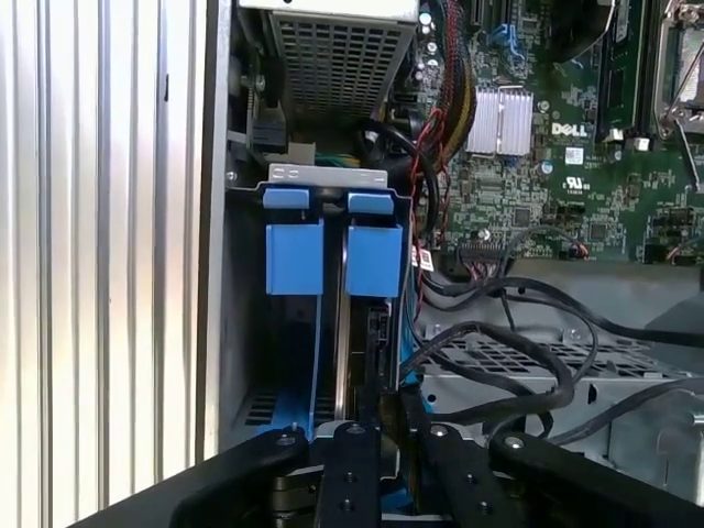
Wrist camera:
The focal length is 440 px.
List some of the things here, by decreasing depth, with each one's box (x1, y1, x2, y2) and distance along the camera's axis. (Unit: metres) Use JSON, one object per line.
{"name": "green motherboard", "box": [444, 0, 704, 263], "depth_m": 0.312}
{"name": "black cable", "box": [497, 226, 584, 277], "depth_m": 0.309}
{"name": "black cable", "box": [422, 273, 477, 298], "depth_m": 0.301}
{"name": "silver heatsink", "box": [465, 88, 534, 156], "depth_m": 0.295}
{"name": "black cable", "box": [502, 295, 600, 385], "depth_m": 0.235}
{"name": "black cable", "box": [550, 377, 704, 446], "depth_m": 0.227}
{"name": "black cable", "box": [360, 119, 439, 234], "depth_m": 0.223}
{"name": "black cable", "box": [433, 352, 554, 438], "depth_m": 0.217}
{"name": "silver heatsink", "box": [240, 0, 418, 121], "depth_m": 0.183}

